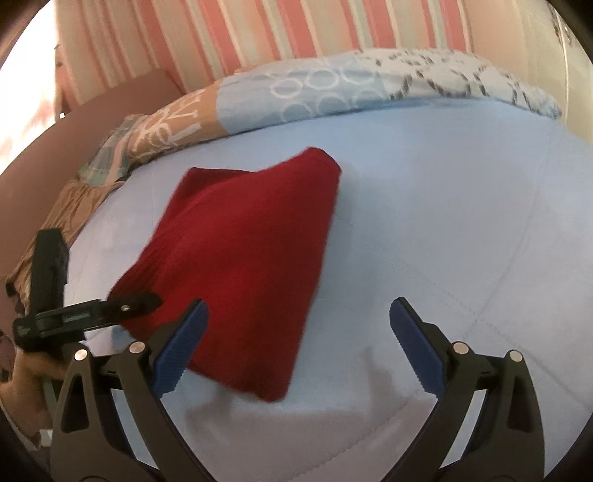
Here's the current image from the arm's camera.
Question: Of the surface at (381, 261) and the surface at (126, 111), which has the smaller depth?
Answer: surface at (381, 261)

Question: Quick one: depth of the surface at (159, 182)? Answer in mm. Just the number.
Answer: 569

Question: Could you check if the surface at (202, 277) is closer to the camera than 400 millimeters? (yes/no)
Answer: Yes

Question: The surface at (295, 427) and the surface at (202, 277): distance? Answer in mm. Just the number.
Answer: 137

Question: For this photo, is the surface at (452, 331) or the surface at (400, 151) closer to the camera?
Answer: surface at (452, 331)

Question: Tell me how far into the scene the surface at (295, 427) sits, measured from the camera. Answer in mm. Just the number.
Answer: 122

